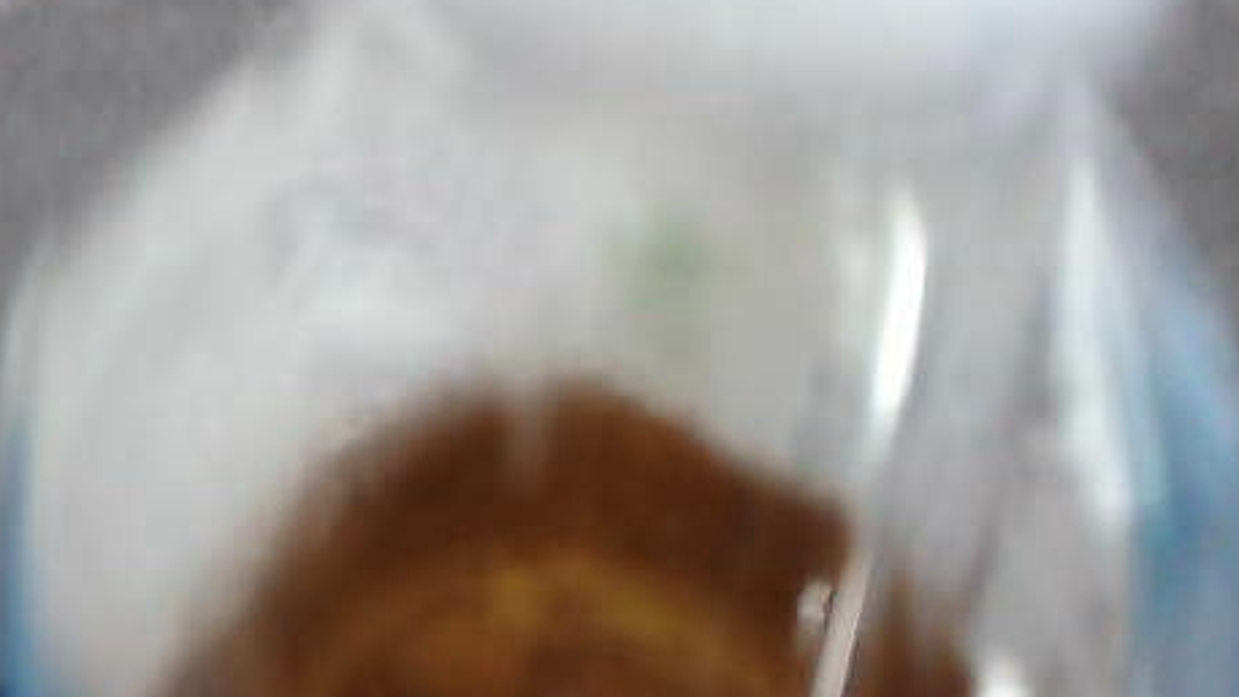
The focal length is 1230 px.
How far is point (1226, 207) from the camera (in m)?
0.34
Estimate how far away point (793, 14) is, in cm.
39.2
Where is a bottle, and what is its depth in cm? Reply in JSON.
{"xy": [635, 462], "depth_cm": 29.2}
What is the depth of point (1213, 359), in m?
0.30
